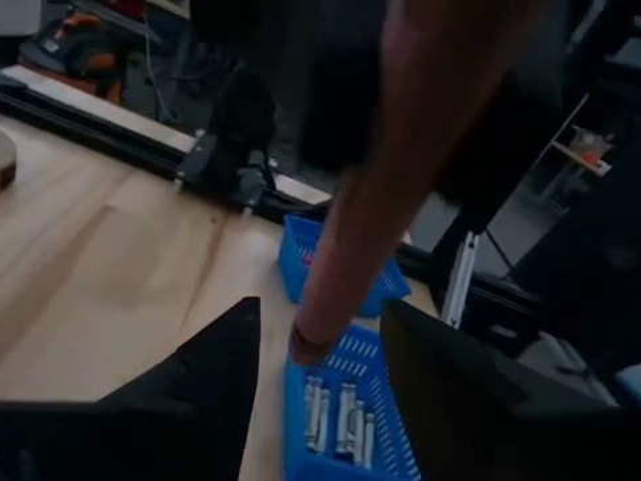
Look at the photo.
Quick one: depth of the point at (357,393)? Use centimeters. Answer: 43 cm
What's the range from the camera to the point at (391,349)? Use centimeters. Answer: 10 cm
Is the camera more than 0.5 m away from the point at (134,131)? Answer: yes
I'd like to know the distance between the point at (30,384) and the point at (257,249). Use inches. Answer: 13 in
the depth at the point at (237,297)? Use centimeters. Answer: 48 cm
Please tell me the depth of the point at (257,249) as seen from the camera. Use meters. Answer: 0.57 m
